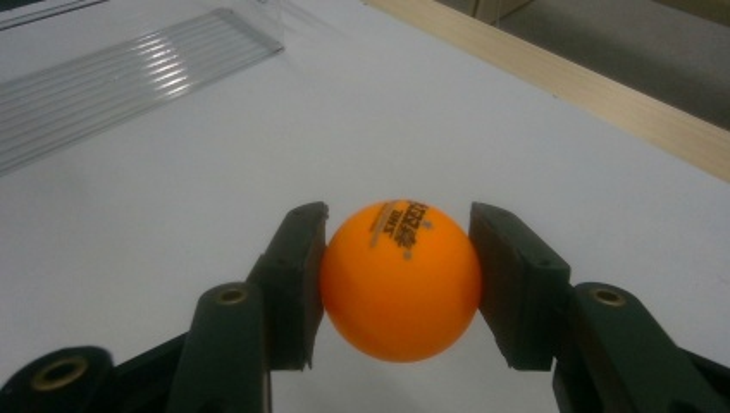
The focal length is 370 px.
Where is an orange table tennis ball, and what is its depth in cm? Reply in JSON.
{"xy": [398, 274], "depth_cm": 6.9}
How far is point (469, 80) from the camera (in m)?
0.293
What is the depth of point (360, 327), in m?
0.073
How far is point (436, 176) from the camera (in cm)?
22.9
